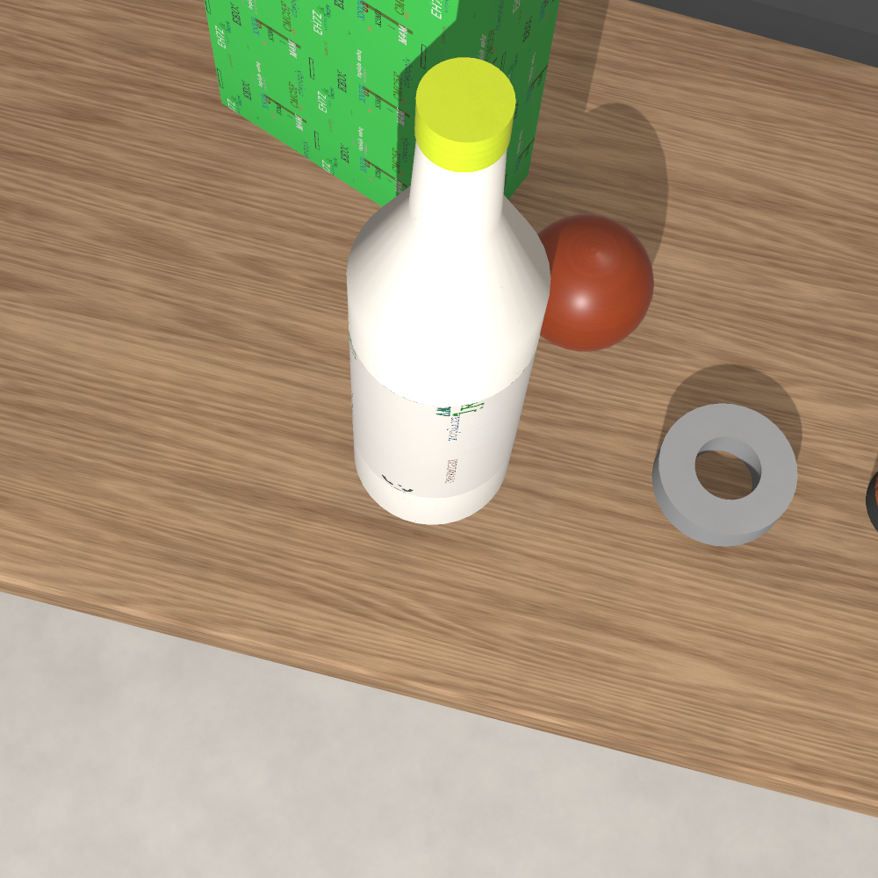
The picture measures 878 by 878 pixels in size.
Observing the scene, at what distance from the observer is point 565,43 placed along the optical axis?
0.816 m

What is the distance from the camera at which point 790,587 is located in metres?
0.710

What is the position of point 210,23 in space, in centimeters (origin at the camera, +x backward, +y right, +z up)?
(-72.8, -11.1, 20.3)

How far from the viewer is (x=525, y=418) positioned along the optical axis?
0.736m

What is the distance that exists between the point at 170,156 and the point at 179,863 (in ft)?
2.476

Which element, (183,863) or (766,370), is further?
(183,863)

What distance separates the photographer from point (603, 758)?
1.366 metres

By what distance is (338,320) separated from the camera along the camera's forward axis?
2.465 ft

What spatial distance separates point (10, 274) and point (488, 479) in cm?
27.0

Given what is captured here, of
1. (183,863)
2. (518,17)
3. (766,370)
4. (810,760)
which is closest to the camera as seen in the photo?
(518,17)

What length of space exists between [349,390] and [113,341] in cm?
12.0

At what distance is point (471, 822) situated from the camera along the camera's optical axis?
134.1 cm

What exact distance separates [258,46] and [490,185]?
0.286 metres

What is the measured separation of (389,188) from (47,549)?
0.800 ft

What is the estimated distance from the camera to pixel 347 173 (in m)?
0.768

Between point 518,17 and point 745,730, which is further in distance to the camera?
point 745,730

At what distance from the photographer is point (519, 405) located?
623mm

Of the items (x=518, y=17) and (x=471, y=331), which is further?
(x=518, y=17)

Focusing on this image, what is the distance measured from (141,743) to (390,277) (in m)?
0.930

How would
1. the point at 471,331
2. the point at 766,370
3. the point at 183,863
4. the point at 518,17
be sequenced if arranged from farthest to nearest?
the point at 183,863, the point at 766,370, the point at 518,17, the point at 471,331

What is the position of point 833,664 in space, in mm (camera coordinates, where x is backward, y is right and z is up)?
(-698, 184, -105)

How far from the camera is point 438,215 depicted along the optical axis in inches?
19.09

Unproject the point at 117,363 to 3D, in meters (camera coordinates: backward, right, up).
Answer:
(-0.738, -0.159, 0.038)
